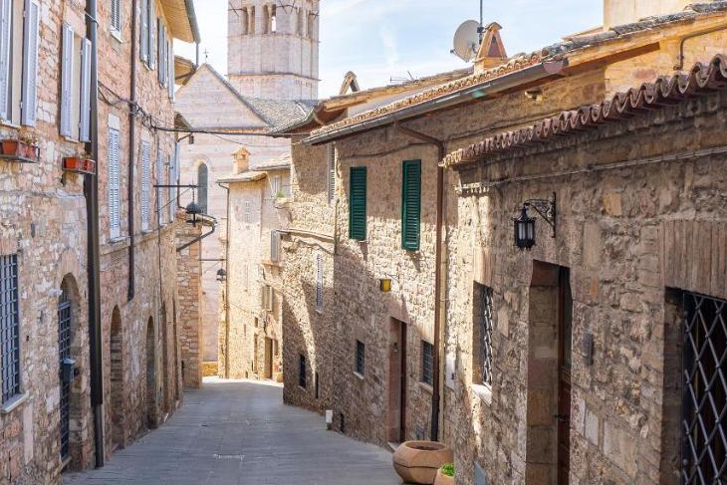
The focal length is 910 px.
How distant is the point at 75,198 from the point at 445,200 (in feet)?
16.9

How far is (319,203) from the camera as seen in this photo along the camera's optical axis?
2059 cm

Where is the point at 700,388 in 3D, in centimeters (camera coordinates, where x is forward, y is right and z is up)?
(467, 165, -72)

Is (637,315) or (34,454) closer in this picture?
(637,315)

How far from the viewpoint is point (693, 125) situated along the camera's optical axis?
14.2 feet

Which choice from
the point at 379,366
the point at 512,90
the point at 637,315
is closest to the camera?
the point at 637,315

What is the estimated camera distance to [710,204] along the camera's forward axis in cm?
424

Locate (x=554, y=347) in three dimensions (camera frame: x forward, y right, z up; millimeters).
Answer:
(6848, 1389, -761)

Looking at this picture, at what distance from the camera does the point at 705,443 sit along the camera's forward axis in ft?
15.1

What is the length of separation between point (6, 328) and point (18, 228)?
110cm

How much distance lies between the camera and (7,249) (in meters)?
9.52

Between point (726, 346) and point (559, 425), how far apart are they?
260 cm

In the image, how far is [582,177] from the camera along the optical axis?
5808 mm

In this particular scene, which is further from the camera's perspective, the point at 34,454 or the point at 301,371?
the point at 301,371

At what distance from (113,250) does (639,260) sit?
1125 cm

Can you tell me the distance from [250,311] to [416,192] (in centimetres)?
2135

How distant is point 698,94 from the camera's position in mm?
4100

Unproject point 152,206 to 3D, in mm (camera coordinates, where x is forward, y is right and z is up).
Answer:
(19580, -4612, 783)

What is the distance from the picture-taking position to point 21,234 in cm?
997

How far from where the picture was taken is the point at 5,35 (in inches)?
355

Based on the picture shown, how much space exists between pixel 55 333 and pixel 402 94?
852 cm

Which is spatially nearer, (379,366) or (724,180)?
(724,180)

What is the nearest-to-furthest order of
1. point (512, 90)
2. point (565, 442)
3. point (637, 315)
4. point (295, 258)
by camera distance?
1. point (637, 315)
2. point (565, 442)
3. point (512, 90)
4. point (295, 258)
